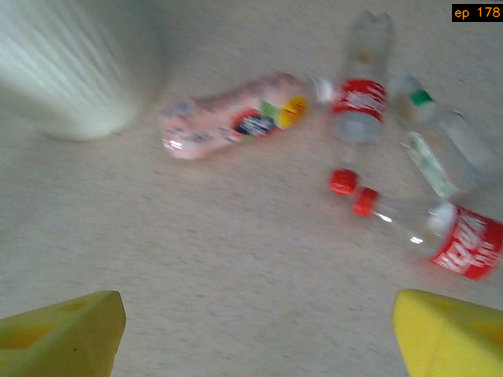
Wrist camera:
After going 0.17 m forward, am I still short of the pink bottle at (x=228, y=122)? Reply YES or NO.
YES.
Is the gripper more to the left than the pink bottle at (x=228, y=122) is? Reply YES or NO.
NO.
